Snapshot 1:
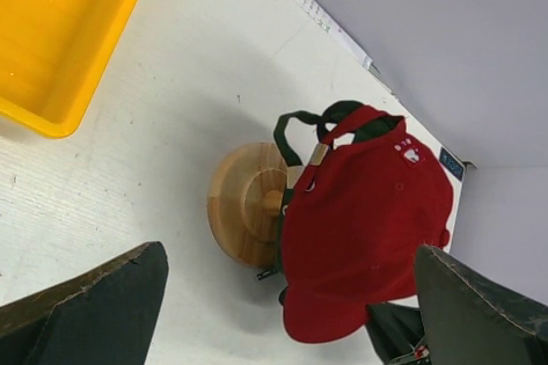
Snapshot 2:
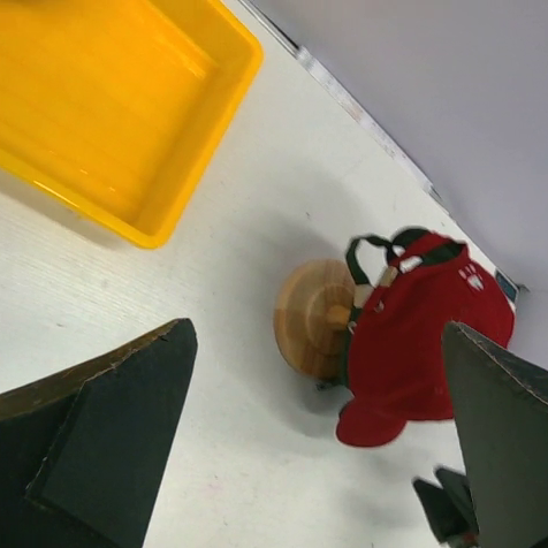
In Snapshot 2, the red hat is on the right.
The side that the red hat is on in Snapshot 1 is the right.
